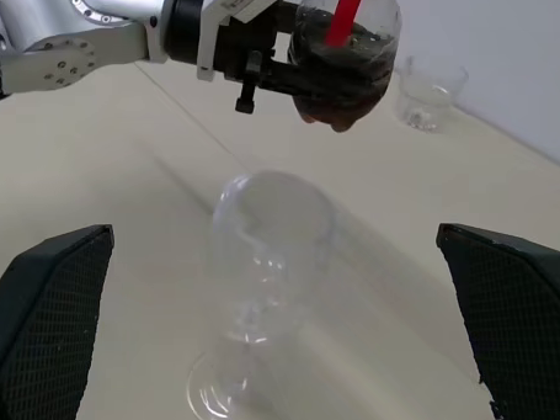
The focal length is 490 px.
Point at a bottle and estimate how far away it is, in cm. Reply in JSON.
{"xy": [348, 20], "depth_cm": 27.9}
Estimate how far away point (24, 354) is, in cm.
6.3
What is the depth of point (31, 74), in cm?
30.9
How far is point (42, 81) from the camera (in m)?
0.319
